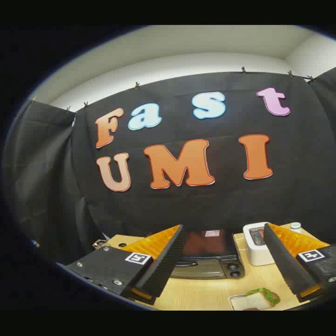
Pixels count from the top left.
how far the spot at column 113, row 165 from the small pale-capped bottle at column 295, row 227
A. 182.5 inches
B. 39.7 inches
C. 85.1 inches
-> B. 39.7 inches
how far between the white boxy appliance at column 256, row 245 and the toaster oven at column 207, row 259
A. 6.9 inches
B. 3.6 inches
-> A. 6.9 inches
How far from the camera would you say the white boxy appliance at column 256, row 245 is?
A. 25.8 inches
B. 14.1 inches
C. 7.8 inches
-> B. 14.1 inches
How far is it from the spot at column 247, row 79 over to the spot at column 294, row 169?
A. 26.6 inches
B. 42.6 inches
C. 68.0 inches
D. 108.6 inches
-> A. 26.6 inches
How far is the toaster oven at column 207, row 259 from me, looking through this camera?
A. 24.7 inches
B. 13.0 inches
C. 46.9 inches
D. 6.8 inches
-> B. 13.0 inches
How far is the small pale-capped bottle at column 295, row 227 from where the picture was taken?
A. 13.4 inches
B. 9.1 inches
-> A. 13.4 inches
Do you think the spot at column 113, row 165 or the spot at column 174, row 133 is closer to the camera?
A. the spot at column 113, row 165
B. the spot at column 174, row 133
-> B. the spot at column 174, row 133
